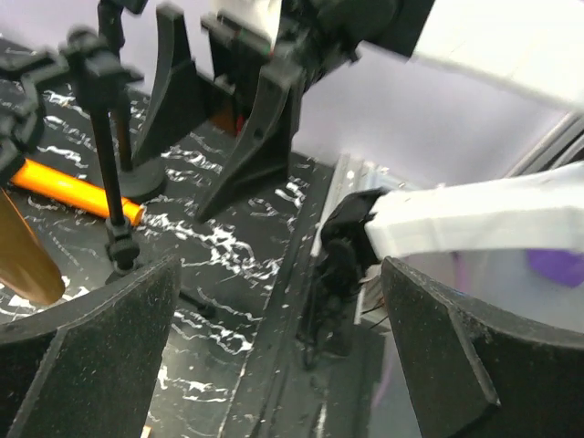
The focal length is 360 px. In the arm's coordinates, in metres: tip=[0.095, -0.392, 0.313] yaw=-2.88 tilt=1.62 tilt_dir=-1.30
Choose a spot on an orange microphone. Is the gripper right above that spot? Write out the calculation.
Orange microphone: pixel (35, 177)
Where the gripper would land: (205, 429)
Error right in the picture ≈ -0.259 m
Error up in the picture ≈ 0.257 m
Picture right, in the arm's axes = (cos(yaw), sin(yaw)) = (cos(-2.88), sin(-2.88)) = (-0.966, -0.259)
Picture up, in the arm's axes = (-sin(yaw), cos(yaw)) = (0.259, -0.966)
Move = error right · picture right + error up · picture up = -0.259 · (-0.966, -0.259) + 0.257 · (0.259, -0.966) = (0.317, -0.181) m
Target = tip + move = (0.095, -0.392) + (0.317, -0.181) = (0.412, -0.573) m
Length of the move = √(0.317² + (-0.181)²) = 0.365 m
Lined up (within 0.02 m)? 0.365 ≥ 0.02, so no
